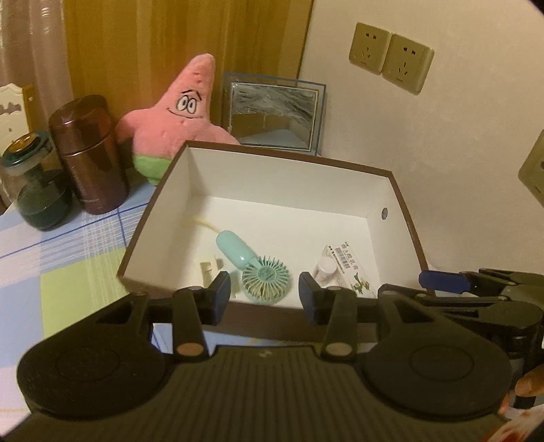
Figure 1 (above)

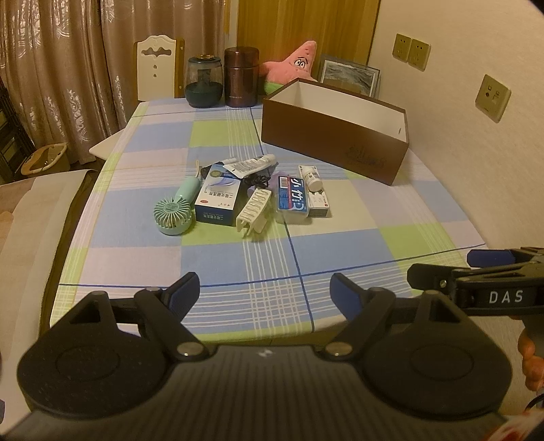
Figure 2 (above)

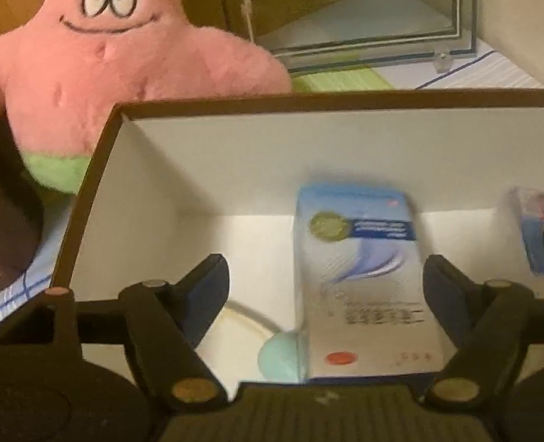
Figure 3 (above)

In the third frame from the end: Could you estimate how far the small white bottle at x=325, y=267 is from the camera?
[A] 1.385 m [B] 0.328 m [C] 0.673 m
B
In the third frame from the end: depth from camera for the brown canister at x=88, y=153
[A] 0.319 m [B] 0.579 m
A
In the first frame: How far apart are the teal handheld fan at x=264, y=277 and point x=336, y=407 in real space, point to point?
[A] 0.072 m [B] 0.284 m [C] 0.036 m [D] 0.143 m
B
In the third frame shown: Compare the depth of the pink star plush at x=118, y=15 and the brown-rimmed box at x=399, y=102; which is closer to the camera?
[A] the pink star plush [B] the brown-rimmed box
B
